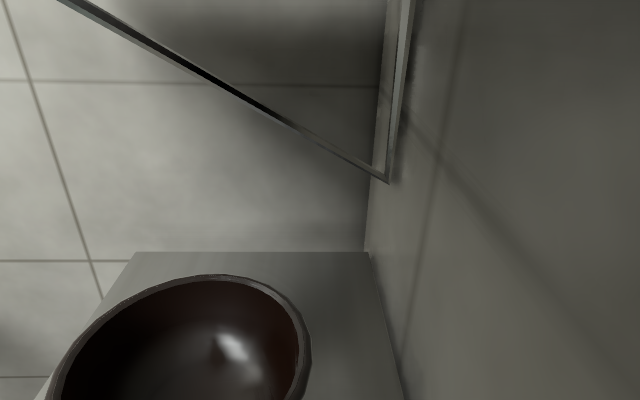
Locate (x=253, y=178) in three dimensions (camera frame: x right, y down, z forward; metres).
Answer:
(-0.086, -0.028, 0.480)

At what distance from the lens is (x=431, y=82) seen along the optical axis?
0.250 meters

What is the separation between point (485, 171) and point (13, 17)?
48.3 centimetres

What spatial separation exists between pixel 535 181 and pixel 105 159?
0.477 meters

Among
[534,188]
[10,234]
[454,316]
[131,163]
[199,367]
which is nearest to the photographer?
[534,188]

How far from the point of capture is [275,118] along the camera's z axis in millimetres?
313

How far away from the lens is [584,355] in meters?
0.112

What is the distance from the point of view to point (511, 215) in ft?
0.498

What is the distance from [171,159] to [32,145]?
6.48 inches

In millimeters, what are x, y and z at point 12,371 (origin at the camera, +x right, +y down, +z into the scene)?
(-528, 294, 637)

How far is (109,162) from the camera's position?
46.4 cm

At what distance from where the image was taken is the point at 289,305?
0.289m

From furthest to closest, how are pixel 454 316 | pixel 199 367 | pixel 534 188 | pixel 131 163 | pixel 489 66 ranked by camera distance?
pixel 131 163, pixel 199 367, pixel 454 316, pixel 489 66, pixel 534 188

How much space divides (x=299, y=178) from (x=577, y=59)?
0.382 meters

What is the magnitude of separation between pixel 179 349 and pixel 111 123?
28.2 cm

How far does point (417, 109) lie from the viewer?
0.923ft

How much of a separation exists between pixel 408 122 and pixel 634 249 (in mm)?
225

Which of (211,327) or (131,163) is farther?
(131,163)

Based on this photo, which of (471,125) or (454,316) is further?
(454,316)

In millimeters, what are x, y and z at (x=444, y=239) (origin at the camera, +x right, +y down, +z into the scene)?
(75, 24, 225)

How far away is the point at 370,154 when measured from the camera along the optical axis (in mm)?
469

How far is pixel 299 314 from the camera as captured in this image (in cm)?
28.1

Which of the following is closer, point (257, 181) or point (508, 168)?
point (508, 168)
